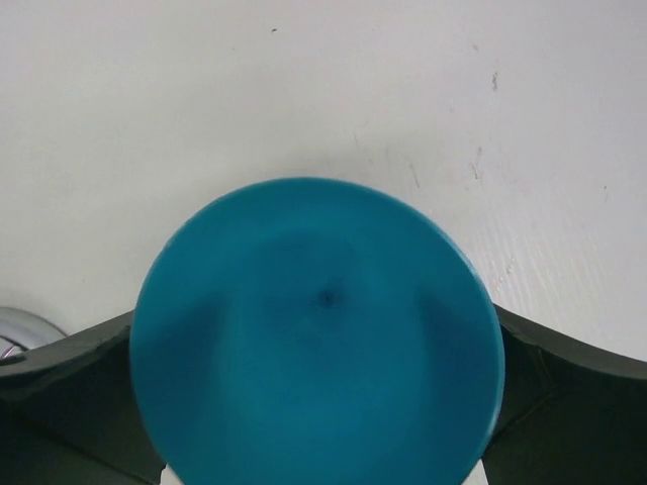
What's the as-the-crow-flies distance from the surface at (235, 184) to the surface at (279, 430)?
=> about 18.4 cm
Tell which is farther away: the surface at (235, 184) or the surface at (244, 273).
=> the surface at (235, 184)
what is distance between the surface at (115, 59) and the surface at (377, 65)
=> about 17.7 cm
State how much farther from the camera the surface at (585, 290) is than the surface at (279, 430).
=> about 14.6 cm
